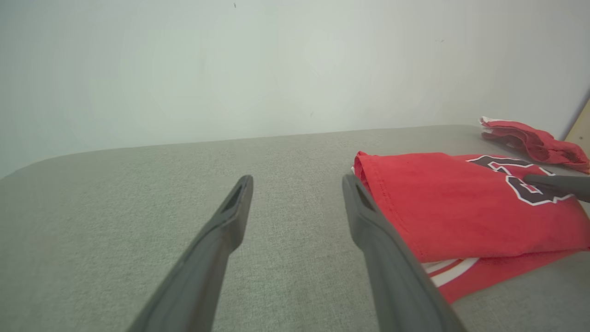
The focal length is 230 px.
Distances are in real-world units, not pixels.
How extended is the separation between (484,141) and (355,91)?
332 mm

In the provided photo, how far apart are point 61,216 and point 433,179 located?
45.0cm

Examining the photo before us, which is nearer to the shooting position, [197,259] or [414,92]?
[197,259]

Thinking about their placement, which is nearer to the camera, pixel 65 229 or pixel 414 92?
pixel 65 229

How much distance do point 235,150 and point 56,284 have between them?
0.273 meters

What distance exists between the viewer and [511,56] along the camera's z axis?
2.253ft

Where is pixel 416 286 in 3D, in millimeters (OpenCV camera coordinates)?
(34, 31, 62)

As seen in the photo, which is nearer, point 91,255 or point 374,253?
point 374,253

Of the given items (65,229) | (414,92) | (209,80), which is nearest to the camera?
(65,229)

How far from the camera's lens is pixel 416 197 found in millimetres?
253

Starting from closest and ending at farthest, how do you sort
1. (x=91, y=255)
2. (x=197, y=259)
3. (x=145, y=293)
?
(x=197, y=259), (x=145, y=293), (x=91, y=255)

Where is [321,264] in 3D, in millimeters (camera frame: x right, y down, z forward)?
(24, 83, 208)

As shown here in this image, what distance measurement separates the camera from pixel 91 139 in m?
0.534

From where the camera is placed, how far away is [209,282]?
65 millimetres

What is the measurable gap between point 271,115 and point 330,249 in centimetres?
46.9

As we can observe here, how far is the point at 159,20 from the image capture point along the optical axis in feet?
1.499

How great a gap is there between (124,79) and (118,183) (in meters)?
0.330

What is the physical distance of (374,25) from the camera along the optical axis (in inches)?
22.00

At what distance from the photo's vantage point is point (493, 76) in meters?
0.709

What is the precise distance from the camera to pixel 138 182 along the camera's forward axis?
1.004 feet

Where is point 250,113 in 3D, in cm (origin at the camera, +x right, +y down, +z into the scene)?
(-12.0, -16.6, 59.7)

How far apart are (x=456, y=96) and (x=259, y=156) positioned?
717mm

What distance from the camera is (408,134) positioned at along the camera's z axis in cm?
48.7
